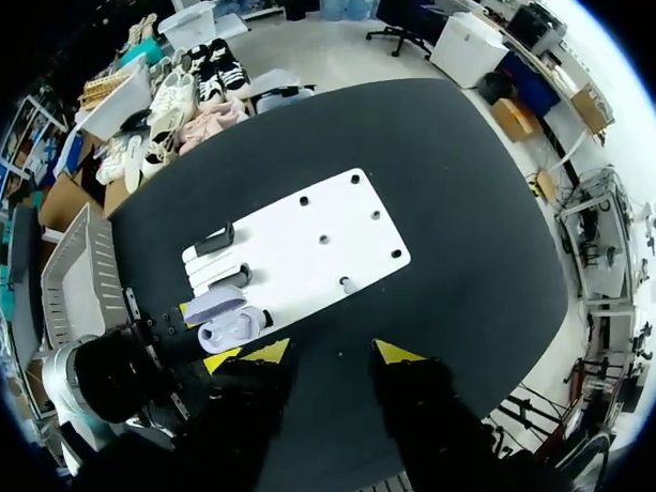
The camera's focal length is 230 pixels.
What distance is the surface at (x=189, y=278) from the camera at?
28.2 cm
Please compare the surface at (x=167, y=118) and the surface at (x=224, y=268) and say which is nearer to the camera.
the surface at (x=224, y=268)
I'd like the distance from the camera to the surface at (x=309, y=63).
137.6 cm
